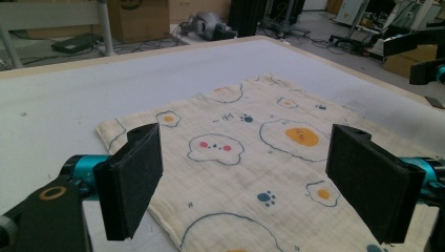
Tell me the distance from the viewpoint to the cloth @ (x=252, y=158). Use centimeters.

Roughly 23.1 cm.

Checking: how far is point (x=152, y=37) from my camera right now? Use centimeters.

I'd say 233.9 cm.

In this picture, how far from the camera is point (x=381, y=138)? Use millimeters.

Close to 292 mm.

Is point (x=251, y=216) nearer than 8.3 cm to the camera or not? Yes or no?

No.

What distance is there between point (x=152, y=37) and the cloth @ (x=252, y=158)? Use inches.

Estimated: 95.7 in.

